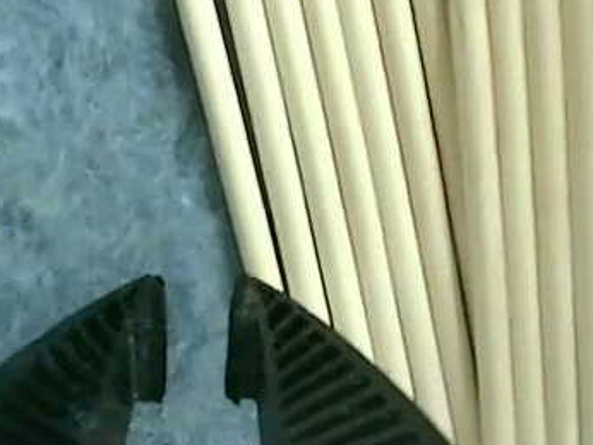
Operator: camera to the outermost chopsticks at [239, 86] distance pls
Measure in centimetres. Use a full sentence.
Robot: The z-distance from the camera to the outermost chopsticks at [239, 86] is 12.8 centimeters.
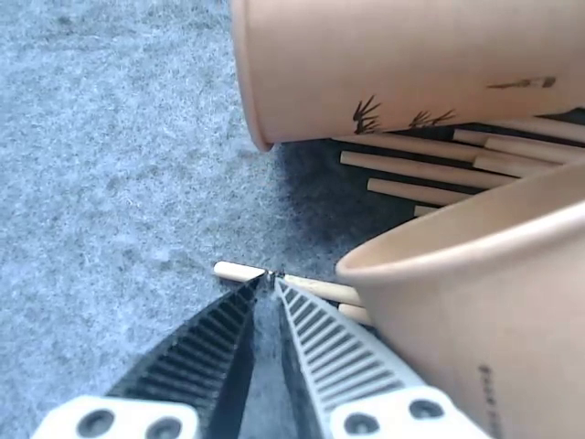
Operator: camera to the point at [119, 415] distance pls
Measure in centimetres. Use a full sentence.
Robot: The z-distance from the camera to the point at [119, 415] is 7.2 centimeters.
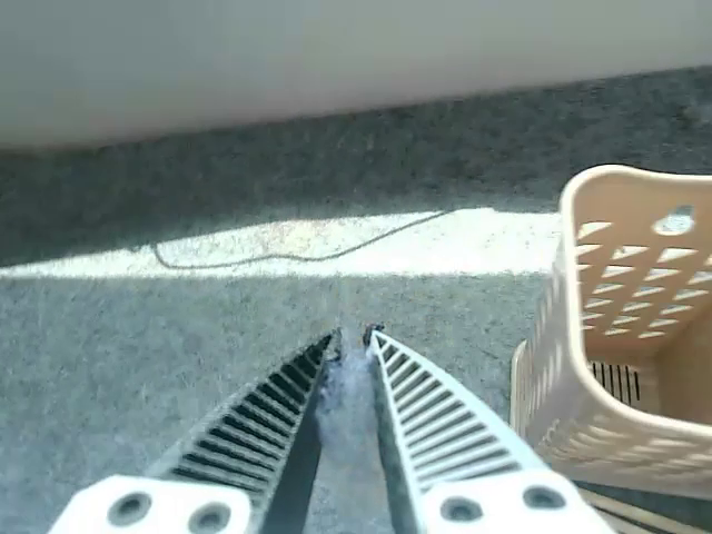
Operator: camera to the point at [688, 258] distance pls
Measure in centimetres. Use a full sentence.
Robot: The z-distance from the camera to the point at [688, 258] is 18.3 centimeters.
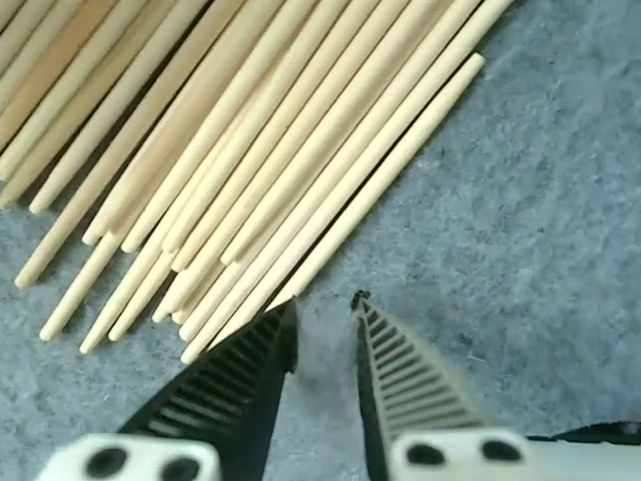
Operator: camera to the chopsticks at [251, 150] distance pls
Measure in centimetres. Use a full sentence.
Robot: The z-distance from the camera to the chopsticks at [251, 150] is 13.5 centimeters.
